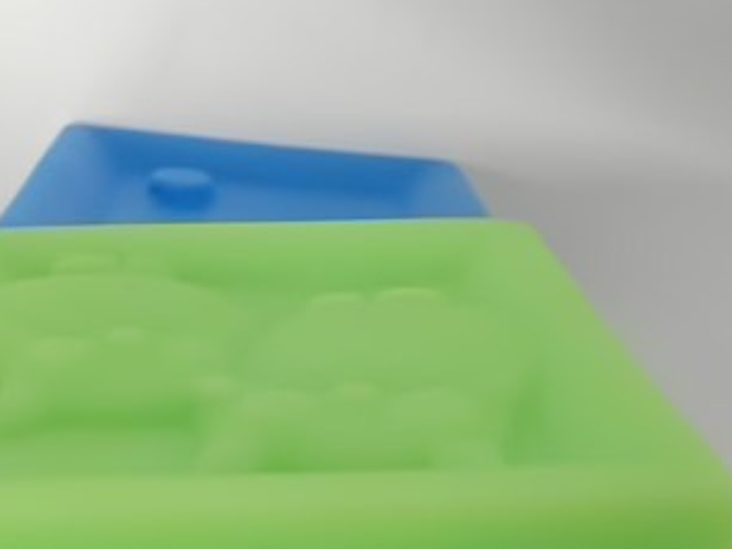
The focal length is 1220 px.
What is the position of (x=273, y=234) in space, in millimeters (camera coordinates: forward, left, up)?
(103, 8, 3)

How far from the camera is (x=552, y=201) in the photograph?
0.171 meters

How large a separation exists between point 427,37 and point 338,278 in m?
0.072

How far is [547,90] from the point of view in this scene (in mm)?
167

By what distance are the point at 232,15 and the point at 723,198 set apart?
0.236 feet

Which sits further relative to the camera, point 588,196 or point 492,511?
point 588,196

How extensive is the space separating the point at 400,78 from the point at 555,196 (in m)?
0.027

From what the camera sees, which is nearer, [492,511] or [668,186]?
[492,511]

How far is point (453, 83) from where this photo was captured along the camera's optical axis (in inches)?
6.51

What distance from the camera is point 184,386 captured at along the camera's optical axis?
80 mm

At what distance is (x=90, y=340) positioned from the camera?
8.4 cm

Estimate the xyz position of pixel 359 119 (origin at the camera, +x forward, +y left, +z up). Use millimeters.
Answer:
(166, 1, 21)

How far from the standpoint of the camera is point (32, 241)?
101 mm

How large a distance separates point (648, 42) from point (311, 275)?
84 mm

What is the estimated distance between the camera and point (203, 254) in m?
0.100

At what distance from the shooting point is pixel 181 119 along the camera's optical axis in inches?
6.46

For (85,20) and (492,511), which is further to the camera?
(85,20)

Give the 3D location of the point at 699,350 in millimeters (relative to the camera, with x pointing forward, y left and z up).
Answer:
(179, -47, -11)

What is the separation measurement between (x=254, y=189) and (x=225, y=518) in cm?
9.2

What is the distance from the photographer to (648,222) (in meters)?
0.173

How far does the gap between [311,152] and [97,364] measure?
0.089 meters
